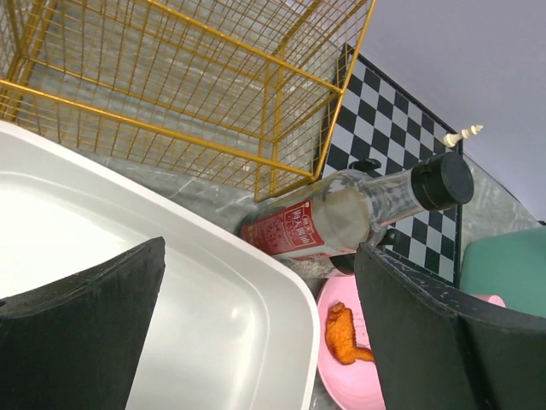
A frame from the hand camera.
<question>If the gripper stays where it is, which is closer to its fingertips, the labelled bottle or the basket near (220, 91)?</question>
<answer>the labelled bottle</answer>
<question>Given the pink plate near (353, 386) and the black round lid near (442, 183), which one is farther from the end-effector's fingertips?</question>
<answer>the pink plate</answer>
